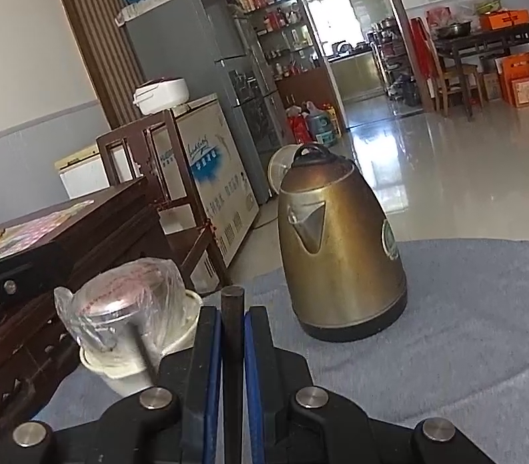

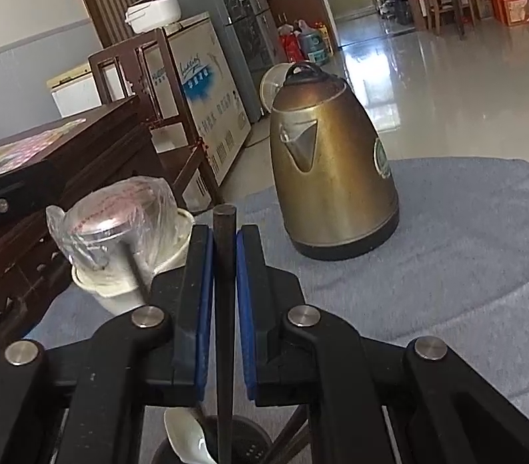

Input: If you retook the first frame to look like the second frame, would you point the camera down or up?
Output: down
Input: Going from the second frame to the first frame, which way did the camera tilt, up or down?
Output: up
